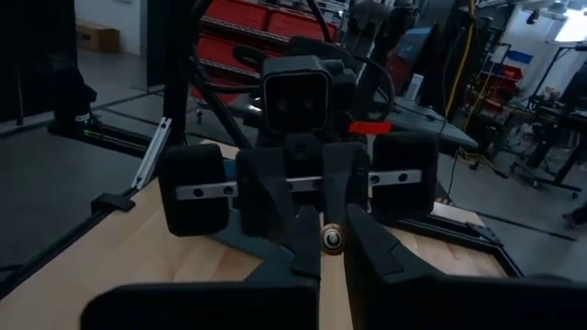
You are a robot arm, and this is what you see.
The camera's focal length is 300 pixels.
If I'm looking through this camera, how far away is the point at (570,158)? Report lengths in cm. Roughly 374 cm.
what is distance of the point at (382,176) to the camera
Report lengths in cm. Roughly 20 cm from the viewpoint.
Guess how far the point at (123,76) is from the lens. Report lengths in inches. It's 150 in away.
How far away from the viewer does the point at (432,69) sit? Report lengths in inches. About 44 in.
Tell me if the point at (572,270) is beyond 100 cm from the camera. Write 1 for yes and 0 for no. 1
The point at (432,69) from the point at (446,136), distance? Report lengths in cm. My estimate is 33 cm.
